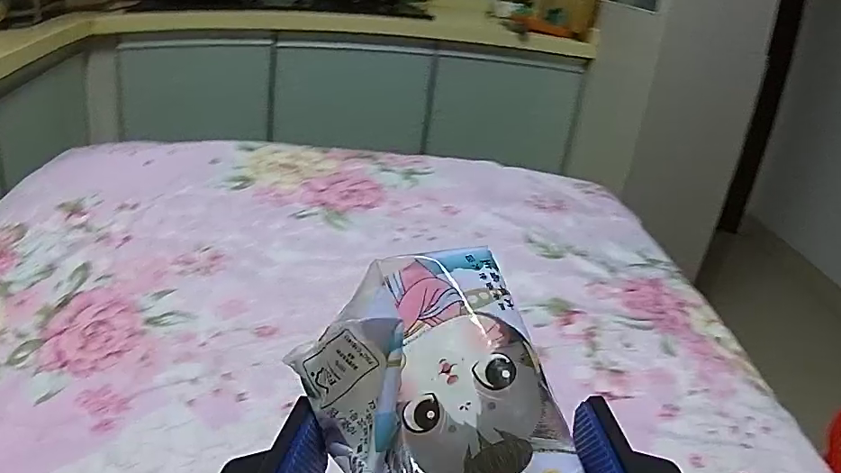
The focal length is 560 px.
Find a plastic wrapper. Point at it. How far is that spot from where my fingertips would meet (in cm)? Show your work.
Where the fingertips would meet: pixel (445, 419), depth ≈ 13.1 cm
Plastic wrapper: pixel (429, 393), depth ≈ 10.2 cm
Ahead = object depth - fingertip depth = 10.2 - 13.1 = -2.9 cm
Right of the fingertips ≈ -0.3 cm
Down from the fingertips ≈ -1.3 cm
Distance = √(ahead² + right² + down²) = √((-2.9)² + (-0.3)² + (-1.3)²) = 3.2 cm
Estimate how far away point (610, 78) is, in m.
1.194
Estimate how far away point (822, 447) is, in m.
1.239
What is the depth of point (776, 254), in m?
2.262
